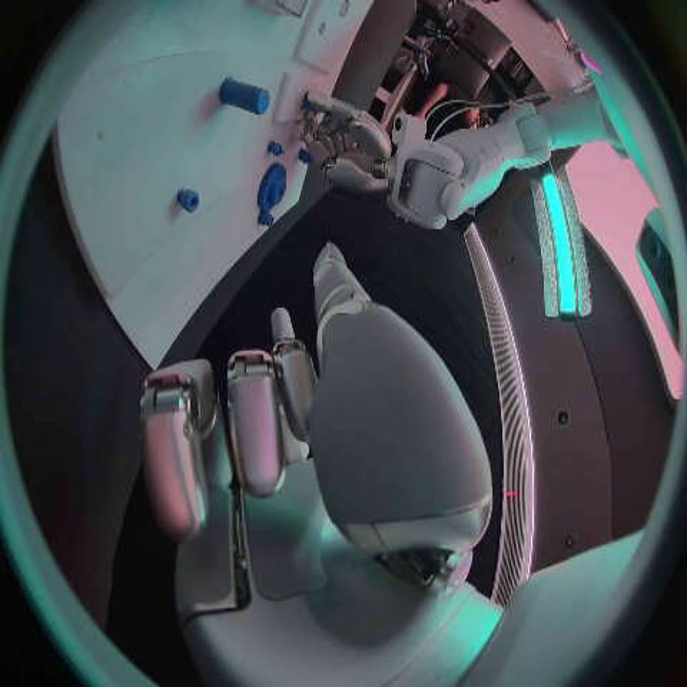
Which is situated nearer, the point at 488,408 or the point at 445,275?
the point at 488,408

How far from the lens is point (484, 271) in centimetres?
174.4

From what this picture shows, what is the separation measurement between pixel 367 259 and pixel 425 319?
0.463 metres

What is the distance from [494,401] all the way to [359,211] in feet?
4.969

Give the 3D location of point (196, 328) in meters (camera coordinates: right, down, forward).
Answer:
(-0.210, -0.018, 0.240)

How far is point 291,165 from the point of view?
26.8cm

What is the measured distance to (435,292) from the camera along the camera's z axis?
127.2 cm

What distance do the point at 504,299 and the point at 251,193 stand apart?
2.100 meters

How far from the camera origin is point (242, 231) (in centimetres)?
24.0

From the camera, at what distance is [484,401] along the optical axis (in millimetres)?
1029

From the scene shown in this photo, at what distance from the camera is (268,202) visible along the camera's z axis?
0.247 meters

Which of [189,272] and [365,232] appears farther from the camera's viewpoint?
[365,232]

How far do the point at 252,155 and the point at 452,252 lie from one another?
7.209 ft

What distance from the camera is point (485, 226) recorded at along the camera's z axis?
6.625 ft

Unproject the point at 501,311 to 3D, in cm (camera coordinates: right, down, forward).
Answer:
(148.0, -23.6, 135.9)

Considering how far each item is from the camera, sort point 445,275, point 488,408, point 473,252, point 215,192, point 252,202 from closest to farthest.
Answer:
point 215,192 < point 252,202 < point 488,408 < point 445,275 < point 473,252

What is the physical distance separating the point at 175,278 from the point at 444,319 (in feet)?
4.458

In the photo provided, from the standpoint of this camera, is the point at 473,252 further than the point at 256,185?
Yes

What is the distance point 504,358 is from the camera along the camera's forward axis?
116.9 cm

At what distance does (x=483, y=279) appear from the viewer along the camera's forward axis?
171.4cm

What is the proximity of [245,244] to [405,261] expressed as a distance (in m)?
1.248

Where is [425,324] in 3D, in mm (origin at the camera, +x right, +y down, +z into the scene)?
(526, -95, 1083)

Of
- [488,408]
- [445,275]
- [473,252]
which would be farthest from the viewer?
[473,252]
